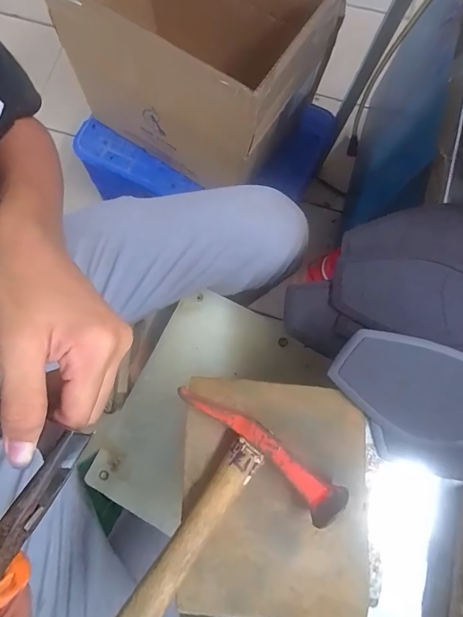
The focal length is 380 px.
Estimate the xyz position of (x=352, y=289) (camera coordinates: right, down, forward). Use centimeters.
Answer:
(11.3, -2.0, 37.6)

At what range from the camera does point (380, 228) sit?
15.66 inches

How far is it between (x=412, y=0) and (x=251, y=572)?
91.2 cm

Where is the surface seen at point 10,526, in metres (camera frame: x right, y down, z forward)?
(-0.101, 0.098, 0.167)

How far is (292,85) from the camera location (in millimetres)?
684

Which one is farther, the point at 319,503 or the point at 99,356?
the point at 319,503

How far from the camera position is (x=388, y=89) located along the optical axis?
0.942 meters

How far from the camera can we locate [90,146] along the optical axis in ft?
3.039

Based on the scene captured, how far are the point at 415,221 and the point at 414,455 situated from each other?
21.7 centimetres

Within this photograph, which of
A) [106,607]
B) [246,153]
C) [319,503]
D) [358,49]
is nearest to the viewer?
[319,503]

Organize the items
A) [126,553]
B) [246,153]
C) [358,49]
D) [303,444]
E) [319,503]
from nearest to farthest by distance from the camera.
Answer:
1. [319,503]
2. [303,444]
3. [126,553]
4. [246,153]
5. [358,49]

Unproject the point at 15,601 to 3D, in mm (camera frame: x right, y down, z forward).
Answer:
(-110, 148, 189)

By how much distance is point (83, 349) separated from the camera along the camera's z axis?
18.9 cm

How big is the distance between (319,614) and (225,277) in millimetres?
321

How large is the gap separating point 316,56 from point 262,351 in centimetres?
59.1

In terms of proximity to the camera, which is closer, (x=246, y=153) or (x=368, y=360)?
(x=368, y=360)

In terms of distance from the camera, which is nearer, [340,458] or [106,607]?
[340,458]

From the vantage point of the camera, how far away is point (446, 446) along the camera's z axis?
0.334 metres

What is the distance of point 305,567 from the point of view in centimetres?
31.6

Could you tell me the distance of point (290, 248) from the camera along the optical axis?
45.1 centimetres

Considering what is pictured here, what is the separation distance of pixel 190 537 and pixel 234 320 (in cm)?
26.3

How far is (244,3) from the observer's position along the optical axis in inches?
30.63

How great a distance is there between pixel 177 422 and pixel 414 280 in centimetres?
31.2
